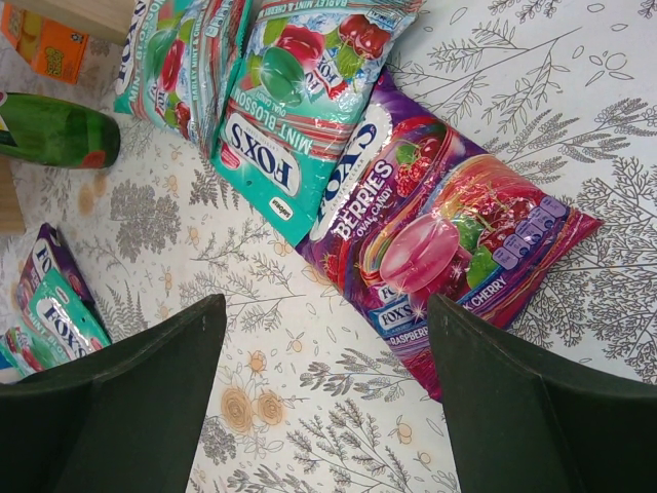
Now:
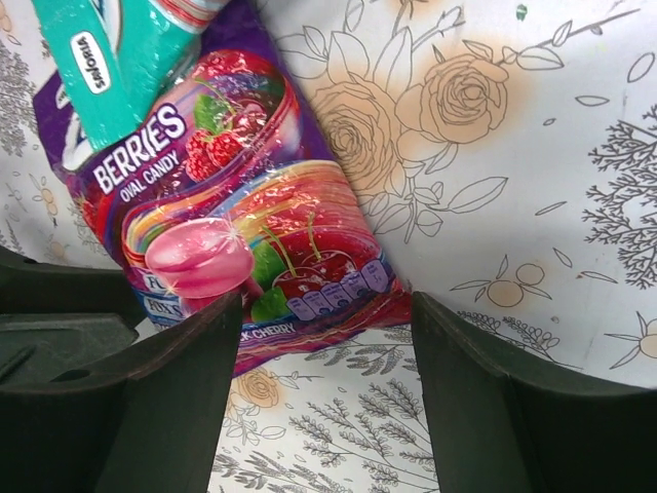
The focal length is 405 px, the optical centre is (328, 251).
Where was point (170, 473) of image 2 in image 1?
on the gripper
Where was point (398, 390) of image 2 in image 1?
[351, 406]
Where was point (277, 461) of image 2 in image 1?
[275, 472]
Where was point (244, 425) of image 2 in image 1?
[257, 441]
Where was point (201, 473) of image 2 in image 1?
on the gripper
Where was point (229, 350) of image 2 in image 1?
on the gripper
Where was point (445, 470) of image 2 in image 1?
on the gripper
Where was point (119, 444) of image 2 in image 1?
on the gripper
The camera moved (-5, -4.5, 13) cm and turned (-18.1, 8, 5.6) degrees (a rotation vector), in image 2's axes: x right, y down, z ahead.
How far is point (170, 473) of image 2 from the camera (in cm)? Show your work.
In image 1: it moves with the camera, so can't triangulate
Depth by eye ≈ 8.4 cm
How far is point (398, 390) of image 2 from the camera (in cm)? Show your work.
In image 1: (351, 406)
Lens distortion: small
With the camera's turn undone = (351, 406) rotated by (18.1, -8, -5.6) degrees = (302, 271)
Parallax in y = 271 - 390 = -119 px
Pixels from centre = 271 - 251 = 20 px
Depth = (focal length · move down - pixels from centre · move ahead) / parallax = (405 · (-4.5) - 20 · 13) / (-119) = (-1822.5 - 260) / (-119) = -2082.5 / (-119) = 17.5 cm
